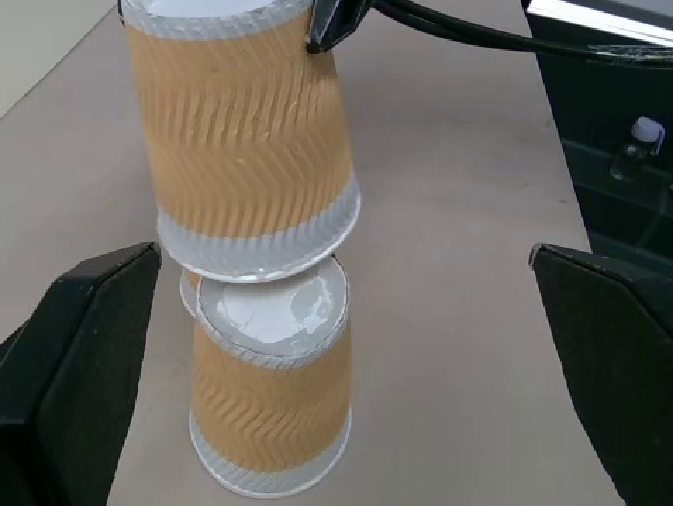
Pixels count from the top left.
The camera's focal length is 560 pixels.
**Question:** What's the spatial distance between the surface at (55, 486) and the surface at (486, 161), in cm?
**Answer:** 35 centimeters

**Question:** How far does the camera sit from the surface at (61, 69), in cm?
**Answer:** 41 centimeters

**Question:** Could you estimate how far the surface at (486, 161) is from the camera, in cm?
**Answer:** 37 centimeters

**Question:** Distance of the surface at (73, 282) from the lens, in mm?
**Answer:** 74 millimeters

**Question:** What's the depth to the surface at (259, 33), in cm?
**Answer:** 13 centimeters

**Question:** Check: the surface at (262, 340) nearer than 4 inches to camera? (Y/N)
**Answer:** N

